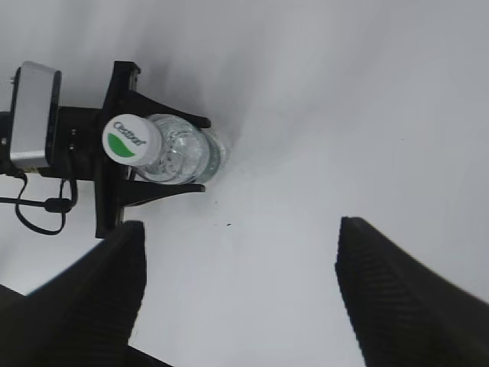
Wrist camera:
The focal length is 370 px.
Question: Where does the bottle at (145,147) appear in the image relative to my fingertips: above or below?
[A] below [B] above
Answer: [B] above

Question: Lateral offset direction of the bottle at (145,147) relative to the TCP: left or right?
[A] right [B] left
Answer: [B] left

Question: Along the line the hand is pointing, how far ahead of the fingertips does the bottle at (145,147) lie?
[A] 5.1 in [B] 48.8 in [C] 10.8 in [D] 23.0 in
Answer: [A] 5.1 in

